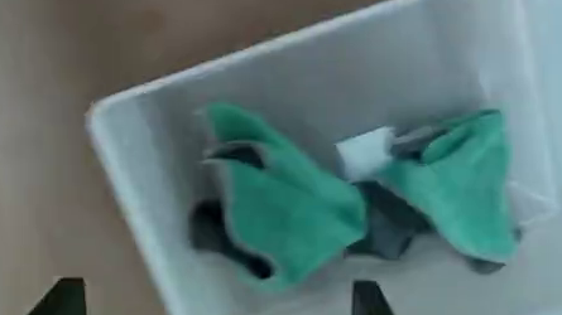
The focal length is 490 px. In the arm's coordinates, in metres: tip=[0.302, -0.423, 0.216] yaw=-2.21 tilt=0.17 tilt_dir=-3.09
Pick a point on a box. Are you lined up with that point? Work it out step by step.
Box: at (371, 62)
Going straight down, the gripper lands at: (209, 125)
Gap right in the picture ≈ 0.122 m
Gap up in the picture ≈ 0.045 m
Picture right, in the arm's axes = (cos(yaw), sin(yaw)) = (cos(-2.21), sin(-2.21)) = (-0.597, -0.803)
Picture up, in the arm's axes = (-sin(yaw), cos(yaw)) = (0.803, -0.597)
Move = gap right × picture right + gap up × picture up = 0.122 × (-0.597, -0.803) + 0.045 × (0.803, -0.597) = (-0.037, -0.125) m
Goal = tip + move = (0.302, -0.423) + (-0.037, -0.125) = (0.265, -0.548) m
Distance to move = √((-0.037)² + (-0.125)²) = 0.130 m
Lined up (within 0.02 m)? 0.130 ≥ 0.02, so no
